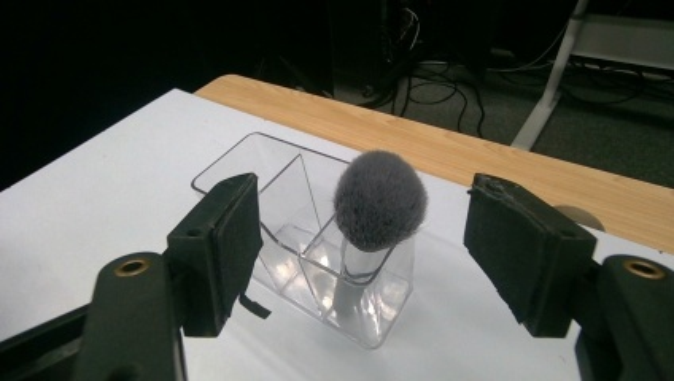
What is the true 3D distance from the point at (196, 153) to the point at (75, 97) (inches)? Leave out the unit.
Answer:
30.3
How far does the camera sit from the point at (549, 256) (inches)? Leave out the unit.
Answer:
2.8
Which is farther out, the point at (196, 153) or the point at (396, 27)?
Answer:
point at (396, 27)
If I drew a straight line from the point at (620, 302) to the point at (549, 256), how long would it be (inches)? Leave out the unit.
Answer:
0.6
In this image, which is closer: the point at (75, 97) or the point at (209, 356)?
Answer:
point at (209, 356)
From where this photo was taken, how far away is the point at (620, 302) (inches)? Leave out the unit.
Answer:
2.2
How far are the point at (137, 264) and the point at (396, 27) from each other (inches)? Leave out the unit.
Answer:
69.9
